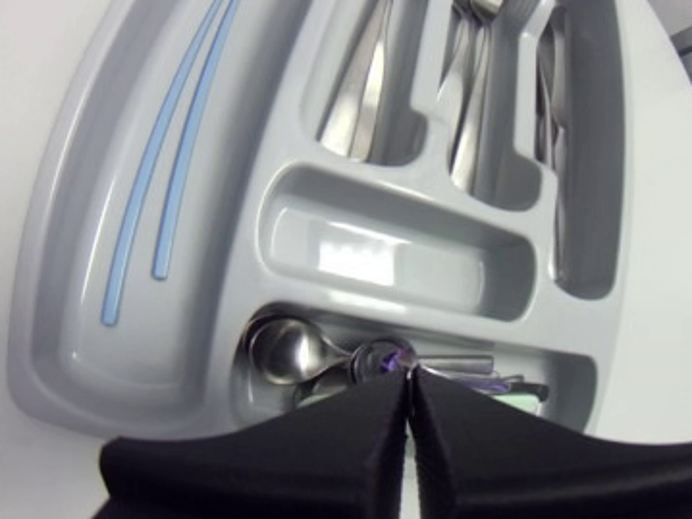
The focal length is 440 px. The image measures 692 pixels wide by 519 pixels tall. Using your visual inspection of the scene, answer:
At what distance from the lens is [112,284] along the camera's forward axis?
6.74 inches

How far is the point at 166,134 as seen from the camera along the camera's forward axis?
0.618ft

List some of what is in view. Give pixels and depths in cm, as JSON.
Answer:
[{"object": "tray", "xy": [108, 228], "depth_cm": 17.5}, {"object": "spoon", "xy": [282, 348], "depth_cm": 17.5}]

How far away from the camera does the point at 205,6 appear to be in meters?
0.201

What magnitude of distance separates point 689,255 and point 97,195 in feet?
1.451

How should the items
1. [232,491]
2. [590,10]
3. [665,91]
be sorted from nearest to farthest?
[232,491]
[590,10]
[665,91]

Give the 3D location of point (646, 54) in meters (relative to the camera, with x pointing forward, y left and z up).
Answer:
(0.333, -0.297, 0.214)

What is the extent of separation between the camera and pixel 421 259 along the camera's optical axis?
0.209 meters

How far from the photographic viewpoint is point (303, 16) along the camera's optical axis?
166mm

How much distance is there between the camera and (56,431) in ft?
0.515

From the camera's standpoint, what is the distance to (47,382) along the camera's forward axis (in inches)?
5.32

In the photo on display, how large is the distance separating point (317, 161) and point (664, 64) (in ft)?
1.399

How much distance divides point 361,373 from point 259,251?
6.4 centimetres

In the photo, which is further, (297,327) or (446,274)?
(446,274)

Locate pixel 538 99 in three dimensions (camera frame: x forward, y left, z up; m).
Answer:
(0.260, -0.126, 0.109)

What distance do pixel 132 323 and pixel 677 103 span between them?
504mm

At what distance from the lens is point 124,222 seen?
0.579 ft

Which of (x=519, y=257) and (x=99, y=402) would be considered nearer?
(x=99, y=402)
